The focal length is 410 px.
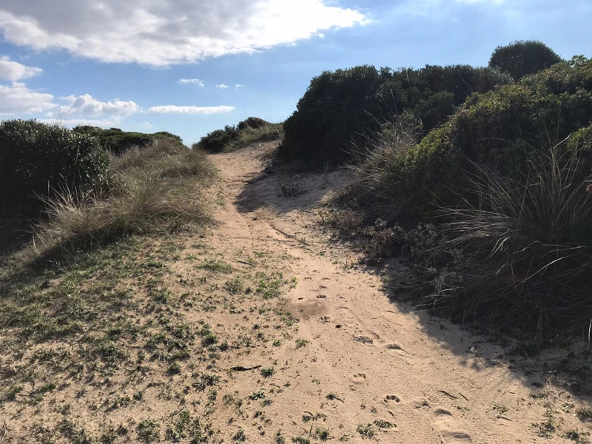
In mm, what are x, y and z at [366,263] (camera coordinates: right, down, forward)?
(886, 515, 5105)

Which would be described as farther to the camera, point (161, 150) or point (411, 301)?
point (161, 150)

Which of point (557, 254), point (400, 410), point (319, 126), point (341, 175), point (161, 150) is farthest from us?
point (161, 150)

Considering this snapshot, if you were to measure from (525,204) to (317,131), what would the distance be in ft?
22.0

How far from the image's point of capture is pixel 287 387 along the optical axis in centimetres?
301

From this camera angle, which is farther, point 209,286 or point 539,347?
point 209,286

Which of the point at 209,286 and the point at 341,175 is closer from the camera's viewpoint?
the point at 209,286

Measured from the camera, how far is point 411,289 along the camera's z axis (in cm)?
432

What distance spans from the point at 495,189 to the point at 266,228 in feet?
11.6

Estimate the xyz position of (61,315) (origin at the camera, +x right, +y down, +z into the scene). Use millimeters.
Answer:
(-2246, 898, 3904)

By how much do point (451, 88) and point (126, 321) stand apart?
9.33 meters

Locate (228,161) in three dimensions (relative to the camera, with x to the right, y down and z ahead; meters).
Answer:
(-2.36, -2.10, 14.20)

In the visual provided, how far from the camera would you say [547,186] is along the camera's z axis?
3.96 metres

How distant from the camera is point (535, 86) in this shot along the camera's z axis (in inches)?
208

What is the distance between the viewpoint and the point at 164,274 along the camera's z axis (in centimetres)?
467

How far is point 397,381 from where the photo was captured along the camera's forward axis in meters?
3.03

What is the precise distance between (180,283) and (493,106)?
14.6ft

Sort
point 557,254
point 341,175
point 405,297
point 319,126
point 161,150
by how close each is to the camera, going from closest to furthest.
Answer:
1. point 557,254
2. point 405,297
3. point 341,175
4. point 319,126
5. point 161,150

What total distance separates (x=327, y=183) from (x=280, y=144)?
4.10 metres

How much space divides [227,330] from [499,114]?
4191 mm

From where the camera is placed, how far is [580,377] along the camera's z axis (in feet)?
9.18

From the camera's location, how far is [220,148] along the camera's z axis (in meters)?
18.8

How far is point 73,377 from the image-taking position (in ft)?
10.3
